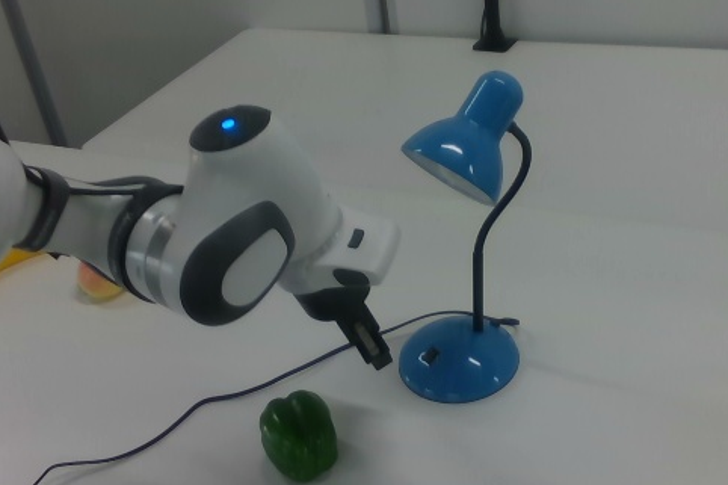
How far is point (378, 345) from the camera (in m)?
0.891
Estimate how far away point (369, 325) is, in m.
0.892
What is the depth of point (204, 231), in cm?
71.7
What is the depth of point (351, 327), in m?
0.886
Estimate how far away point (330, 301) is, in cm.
85.8
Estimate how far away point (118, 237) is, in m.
0.761
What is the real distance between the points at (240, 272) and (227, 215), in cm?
4.7
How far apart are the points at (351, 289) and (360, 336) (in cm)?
5.6
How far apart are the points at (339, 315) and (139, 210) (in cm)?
21.8
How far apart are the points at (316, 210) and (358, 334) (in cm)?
16.7
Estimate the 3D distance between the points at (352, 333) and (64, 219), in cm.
29.3
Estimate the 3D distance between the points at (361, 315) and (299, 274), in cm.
9.6
